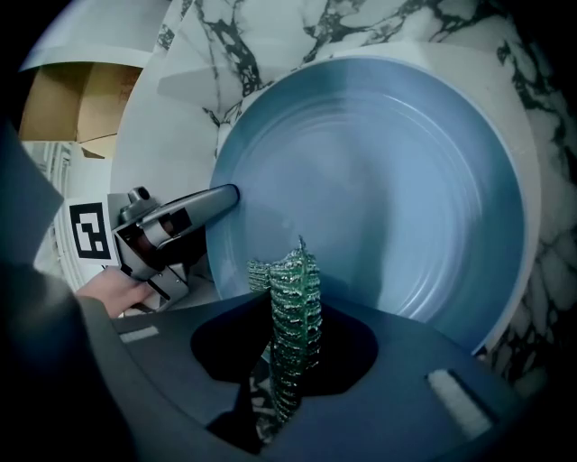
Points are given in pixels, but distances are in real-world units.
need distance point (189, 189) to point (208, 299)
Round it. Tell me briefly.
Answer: About 18 cm apart.
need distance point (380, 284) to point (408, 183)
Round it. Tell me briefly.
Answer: About 6 cm apart.
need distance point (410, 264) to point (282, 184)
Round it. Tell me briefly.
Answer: About 11 cm apart.
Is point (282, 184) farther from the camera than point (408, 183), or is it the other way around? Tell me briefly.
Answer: I think point (282, 184).
